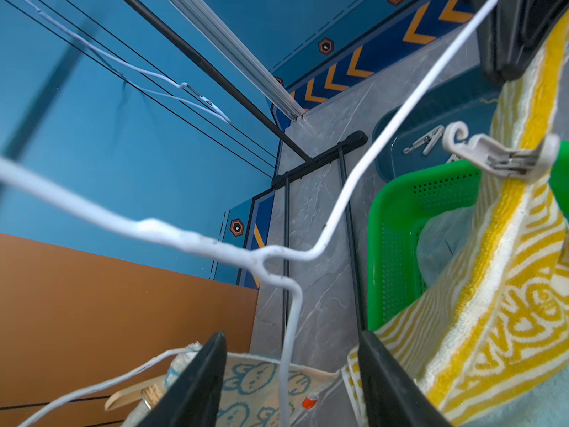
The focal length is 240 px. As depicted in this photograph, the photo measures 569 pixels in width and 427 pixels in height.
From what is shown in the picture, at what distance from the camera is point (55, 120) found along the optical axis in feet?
1.367

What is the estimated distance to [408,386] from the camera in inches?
2.63

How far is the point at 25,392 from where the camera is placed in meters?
0.350

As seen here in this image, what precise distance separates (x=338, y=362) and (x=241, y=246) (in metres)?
0.344

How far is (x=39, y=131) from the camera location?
15.79 inches

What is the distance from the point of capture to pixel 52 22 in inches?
17.10

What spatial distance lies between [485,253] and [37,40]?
663mm

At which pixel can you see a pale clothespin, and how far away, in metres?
(496,153), 0.115 metres

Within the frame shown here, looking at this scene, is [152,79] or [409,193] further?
[152,79]

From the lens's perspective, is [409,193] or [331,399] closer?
[409,193]

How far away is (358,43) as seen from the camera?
644 mm

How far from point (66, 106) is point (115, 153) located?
0.314ft

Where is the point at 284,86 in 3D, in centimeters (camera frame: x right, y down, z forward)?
(0.1, -40.7, 81.1)

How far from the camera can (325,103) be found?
0.759 metres

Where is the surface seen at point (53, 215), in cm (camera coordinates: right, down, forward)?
(-36.5, 0.3, 39.7)

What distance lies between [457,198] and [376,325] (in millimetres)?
225

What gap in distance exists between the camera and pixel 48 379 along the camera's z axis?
0.367 m

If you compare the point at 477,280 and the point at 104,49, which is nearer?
the point at 477,280
